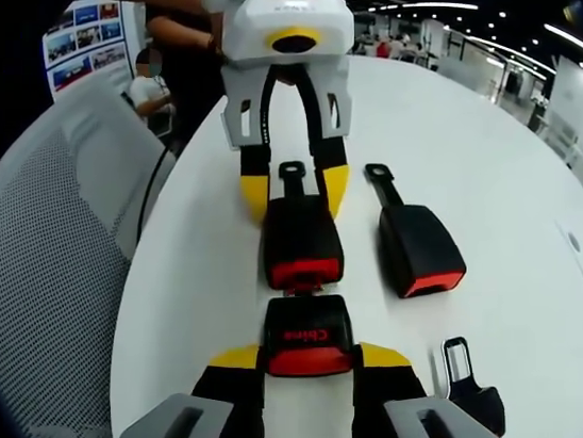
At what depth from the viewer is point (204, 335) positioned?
133mm

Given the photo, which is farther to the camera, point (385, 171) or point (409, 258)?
point (385, 171)

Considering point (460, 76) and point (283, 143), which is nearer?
point (283, 143)

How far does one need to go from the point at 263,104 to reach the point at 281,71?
3.7 centimetres

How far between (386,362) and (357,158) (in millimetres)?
233

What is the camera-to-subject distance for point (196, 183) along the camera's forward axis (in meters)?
0.250

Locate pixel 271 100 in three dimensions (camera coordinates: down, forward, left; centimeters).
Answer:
(-25.3, 43.6, 4.4)

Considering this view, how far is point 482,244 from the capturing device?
0.531 ft

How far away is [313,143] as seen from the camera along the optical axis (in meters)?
0.170

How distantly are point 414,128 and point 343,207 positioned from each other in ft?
0.822

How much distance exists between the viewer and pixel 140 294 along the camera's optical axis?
0.155m

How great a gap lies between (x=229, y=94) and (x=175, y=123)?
1623mm

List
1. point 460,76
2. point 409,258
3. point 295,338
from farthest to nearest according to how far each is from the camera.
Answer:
point 460,76, point 409,258, point 295,338

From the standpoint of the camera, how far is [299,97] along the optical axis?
0.442 metres

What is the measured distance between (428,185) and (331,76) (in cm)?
16.2

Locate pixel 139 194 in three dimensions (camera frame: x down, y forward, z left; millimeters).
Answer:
(-36, 252, 203)

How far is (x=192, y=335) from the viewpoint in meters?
0.133

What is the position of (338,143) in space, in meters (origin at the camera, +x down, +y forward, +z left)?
(-0.060, 0.168, -0.037)

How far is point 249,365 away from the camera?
79 mm

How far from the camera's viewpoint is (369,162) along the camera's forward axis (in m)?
0.254

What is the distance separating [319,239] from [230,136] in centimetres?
9.7

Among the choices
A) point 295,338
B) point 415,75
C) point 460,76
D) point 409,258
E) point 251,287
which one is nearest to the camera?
point 295,338

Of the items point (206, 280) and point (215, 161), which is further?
point (215, 161)
